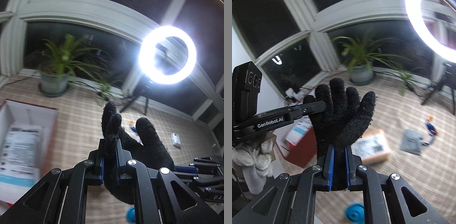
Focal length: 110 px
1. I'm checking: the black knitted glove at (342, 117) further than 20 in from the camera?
no
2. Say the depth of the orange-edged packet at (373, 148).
10.3 in
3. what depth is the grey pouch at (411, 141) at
10.5 in
